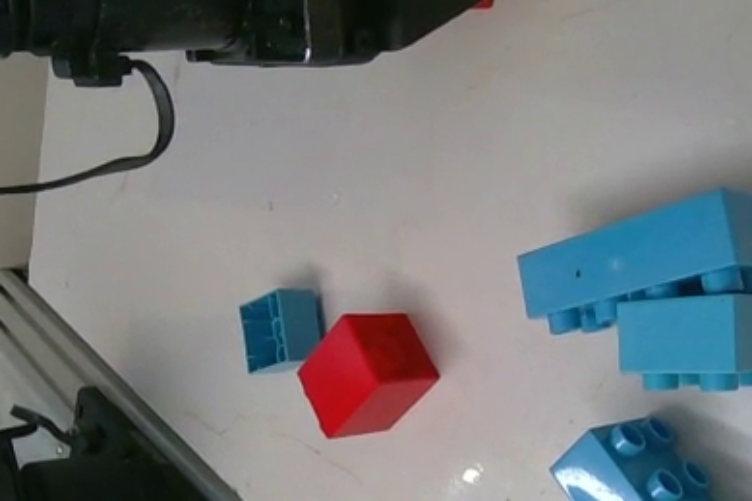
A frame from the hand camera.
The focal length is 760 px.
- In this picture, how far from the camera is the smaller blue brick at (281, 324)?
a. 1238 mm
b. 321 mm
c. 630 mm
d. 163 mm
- b. 321 mm
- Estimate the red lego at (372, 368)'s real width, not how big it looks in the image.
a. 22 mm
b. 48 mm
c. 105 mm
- b. 48 mm
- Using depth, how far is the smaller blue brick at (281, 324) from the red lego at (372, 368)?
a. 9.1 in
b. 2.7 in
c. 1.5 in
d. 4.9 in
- b. 2.7 in
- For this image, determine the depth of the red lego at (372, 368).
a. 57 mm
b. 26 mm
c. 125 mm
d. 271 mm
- d. 271 mm
